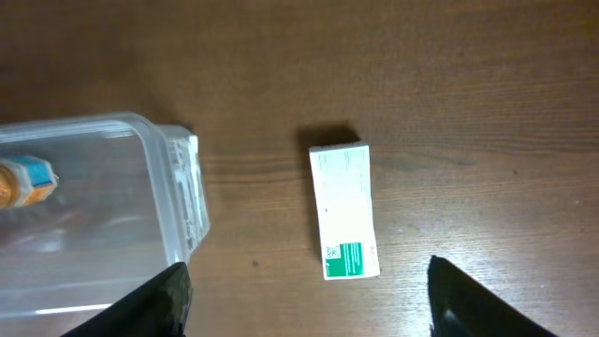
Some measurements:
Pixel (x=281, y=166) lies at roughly 11.5in from the camera.
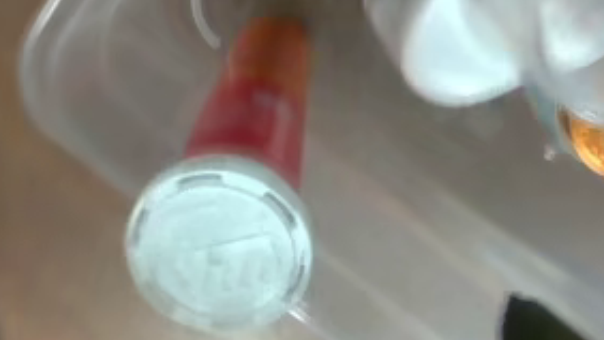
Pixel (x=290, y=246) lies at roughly 4.9in from the camera.
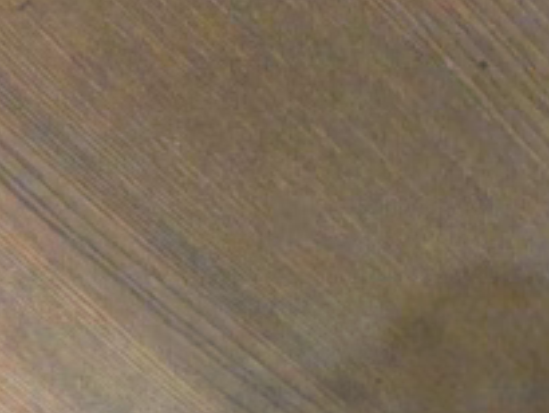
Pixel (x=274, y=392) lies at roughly 15.8in from the camera.
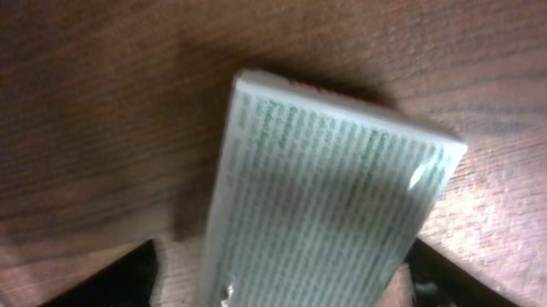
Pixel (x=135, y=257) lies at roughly 3.1in from the camera.
